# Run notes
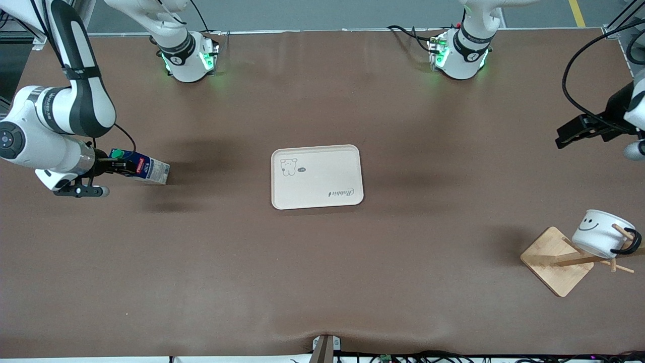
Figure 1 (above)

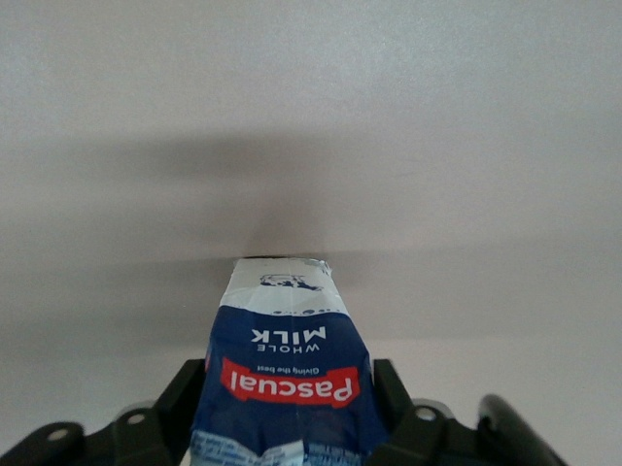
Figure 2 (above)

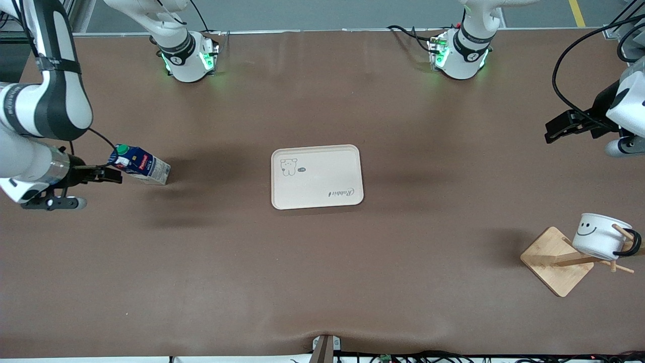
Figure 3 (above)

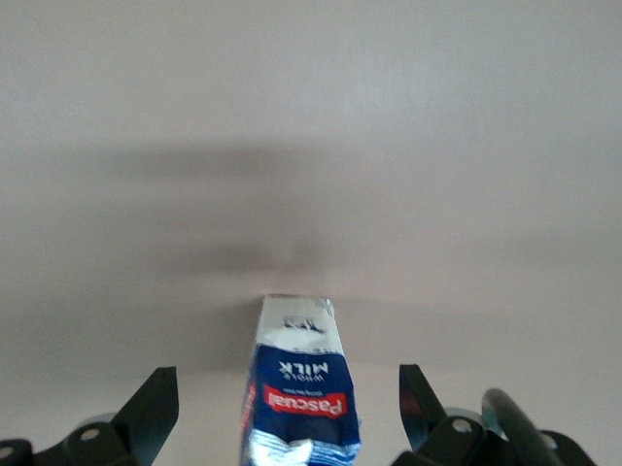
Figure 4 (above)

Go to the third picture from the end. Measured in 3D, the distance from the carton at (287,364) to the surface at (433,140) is 8.0 inches.
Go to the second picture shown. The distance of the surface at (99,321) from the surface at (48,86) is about 7.2 inches.
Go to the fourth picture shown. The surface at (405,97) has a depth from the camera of 13.6 inches.
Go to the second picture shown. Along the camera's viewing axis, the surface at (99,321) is 12.3 inches out.
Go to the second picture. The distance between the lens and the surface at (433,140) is 10.6 inches.
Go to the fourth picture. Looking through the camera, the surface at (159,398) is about 5.2 inches away.
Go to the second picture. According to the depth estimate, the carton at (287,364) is 5.0 inches from the camera.
